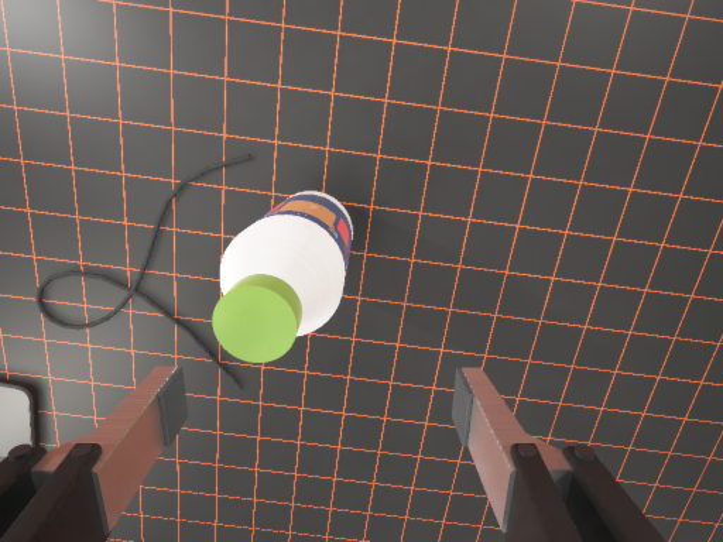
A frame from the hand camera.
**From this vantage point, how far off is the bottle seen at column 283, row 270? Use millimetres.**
Approximately 160 mm.

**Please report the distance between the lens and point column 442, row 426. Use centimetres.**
Approximately 33.7 cm.

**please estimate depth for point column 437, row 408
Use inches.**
Approximately 13.1 in.

